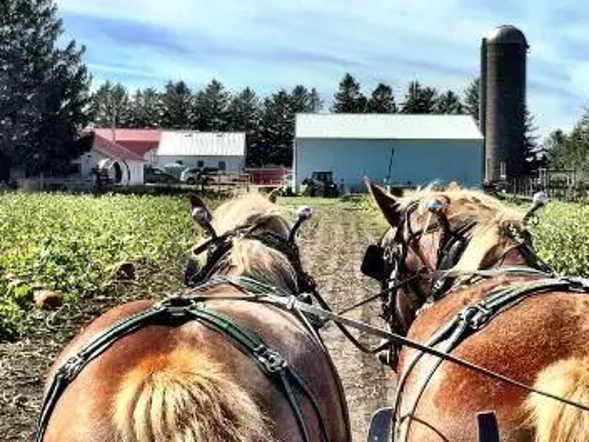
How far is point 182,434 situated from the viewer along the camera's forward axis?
87.9 inches

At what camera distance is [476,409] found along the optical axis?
2508 mm

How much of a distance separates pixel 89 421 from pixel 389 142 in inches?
2185

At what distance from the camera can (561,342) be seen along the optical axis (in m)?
2.56

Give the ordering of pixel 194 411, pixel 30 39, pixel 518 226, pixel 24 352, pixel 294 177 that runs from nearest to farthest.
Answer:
1. pixel 194 411
2. pixel 518 226
3. pixel 24 352
4. pixel 30 39
5. pixel 294 177

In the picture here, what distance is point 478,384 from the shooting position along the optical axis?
2553mm

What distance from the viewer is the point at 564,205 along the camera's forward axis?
127ft

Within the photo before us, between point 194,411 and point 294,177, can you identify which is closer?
point 194,411

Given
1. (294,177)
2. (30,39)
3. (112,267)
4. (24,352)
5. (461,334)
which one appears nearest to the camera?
(461,334)

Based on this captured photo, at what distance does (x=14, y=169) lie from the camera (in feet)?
159

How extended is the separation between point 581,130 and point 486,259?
78886 millimetres

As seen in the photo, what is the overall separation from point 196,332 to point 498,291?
1.18m

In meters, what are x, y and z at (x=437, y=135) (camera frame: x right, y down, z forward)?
(10.19, -6.07, 58.56)

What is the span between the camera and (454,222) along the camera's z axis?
449cm

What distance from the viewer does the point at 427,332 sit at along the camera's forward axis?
11.2 ft

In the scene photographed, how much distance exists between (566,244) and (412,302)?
13.3 m

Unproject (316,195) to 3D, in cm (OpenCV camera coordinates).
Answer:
(128, -150, 4883)

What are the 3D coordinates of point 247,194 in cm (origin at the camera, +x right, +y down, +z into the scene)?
(-28, -16, 490)

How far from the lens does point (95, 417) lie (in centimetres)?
237

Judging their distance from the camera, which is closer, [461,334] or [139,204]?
[461,334]

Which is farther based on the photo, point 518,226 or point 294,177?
point 294,177

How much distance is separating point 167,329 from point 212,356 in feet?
0.73

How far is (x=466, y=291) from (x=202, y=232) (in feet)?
6.05
